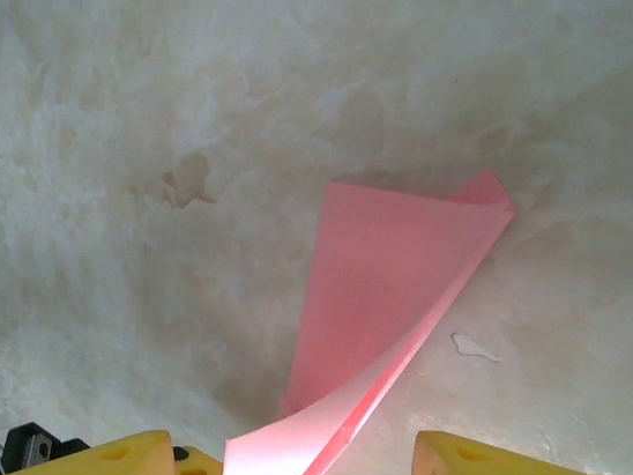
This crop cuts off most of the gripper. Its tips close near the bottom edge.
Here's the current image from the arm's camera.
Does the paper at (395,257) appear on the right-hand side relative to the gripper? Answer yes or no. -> Yes.
